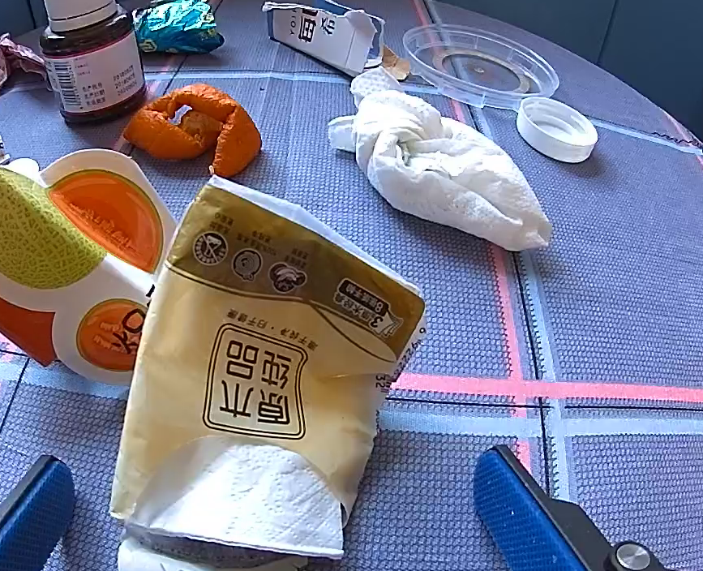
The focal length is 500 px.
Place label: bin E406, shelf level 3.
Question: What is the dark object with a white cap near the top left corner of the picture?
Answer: It is a small bottle with a printed label.

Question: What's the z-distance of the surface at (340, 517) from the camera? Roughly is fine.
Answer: 9 centimeters

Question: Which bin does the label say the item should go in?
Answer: Bin E406

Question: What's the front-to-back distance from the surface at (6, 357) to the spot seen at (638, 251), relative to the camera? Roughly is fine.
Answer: 6 centimeters

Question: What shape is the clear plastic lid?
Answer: The clear plastic lid is round.

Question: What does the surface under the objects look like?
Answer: It is a grey-blue woven cloth with pink, light blue and dark stripes crossing it.

